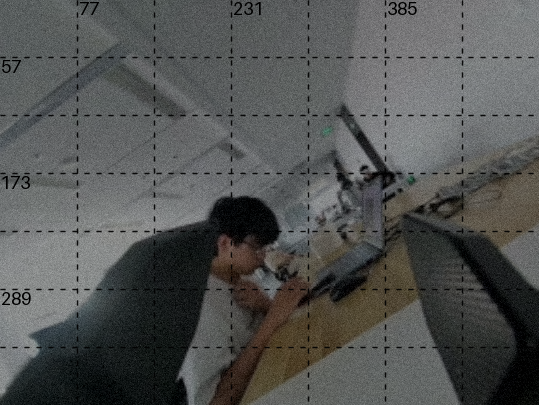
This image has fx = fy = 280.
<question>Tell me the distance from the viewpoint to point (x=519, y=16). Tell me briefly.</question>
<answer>Approximately 99.3 cm.</answer>
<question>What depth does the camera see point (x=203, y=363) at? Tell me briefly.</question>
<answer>Maybe 68.3 cm.</answer>
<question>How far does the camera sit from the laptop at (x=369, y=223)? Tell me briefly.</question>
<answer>Roughly 97.3 cm.</answer>
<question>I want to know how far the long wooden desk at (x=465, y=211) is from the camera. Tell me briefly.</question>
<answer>69.6 cm or so.</answer>
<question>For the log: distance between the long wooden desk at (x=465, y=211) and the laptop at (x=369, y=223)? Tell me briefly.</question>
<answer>It's about 32.1 cm.</answer>
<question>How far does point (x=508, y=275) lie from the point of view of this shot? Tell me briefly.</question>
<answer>Point (x=508, y=275) sits about 5.3 cm away.</answer>
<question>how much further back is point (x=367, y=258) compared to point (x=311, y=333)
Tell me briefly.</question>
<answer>Around 20.6 cm, I think.</answer>
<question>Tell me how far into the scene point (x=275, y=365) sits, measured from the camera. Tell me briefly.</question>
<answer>It's about 57.7 cm away.</answer>
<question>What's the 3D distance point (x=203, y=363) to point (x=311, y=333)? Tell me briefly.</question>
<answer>approx 28.4 cm</answer>
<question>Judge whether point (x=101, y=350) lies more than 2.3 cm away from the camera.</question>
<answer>Yep.</answer>
